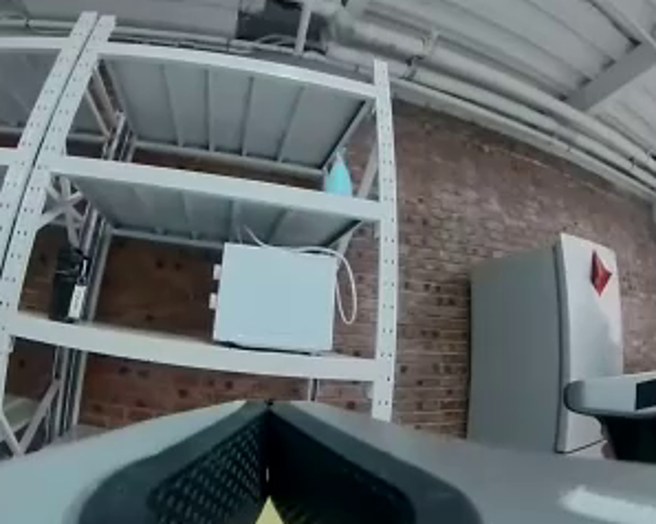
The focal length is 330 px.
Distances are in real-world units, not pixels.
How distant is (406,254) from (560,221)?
4.557 feet

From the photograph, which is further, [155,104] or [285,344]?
[155,104]

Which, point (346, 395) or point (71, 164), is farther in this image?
point (346, 395)

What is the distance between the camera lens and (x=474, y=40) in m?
1.793

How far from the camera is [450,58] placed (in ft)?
5.066

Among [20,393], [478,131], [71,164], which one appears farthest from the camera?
[478,131]

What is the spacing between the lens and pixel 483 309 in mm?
1607

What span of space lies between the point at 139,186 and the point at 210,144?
669 mm

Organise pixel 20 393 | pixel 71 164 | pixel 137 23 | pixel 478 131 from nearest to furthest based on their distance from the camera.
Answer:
pixel 71 164, pixel 20 393, pixel 137 23, pixel 478 131

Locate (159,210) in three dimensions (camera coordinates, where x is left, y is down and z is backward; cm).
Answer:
(53.2, -16.4, -95.4)

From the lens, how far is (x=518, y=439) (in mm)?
1285

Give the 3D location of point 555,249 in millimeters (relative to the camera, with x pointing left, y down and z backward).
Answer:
(-930, -37, -1273)

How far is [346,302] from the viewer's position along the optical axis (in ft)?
5.045

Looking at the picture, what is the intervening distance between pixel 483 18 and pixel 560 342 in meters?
1.745

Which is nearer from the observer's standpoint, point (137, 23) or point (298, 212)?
point (298, 212)

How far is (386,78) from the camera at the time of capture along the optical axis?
1027 mm

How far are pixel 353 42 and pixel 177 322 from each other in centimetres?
157.0

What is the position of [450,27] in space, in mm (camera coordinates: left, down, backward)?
(-785, -1368, -1715)

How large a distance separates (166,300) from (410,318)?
1131 mm

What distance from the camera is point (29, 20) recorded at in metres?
1.046

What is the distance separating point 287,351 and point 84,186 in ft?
2.376

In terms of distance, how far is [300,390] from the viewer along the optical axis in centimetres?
137.9

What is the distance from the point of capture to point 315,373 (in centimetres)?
76.3
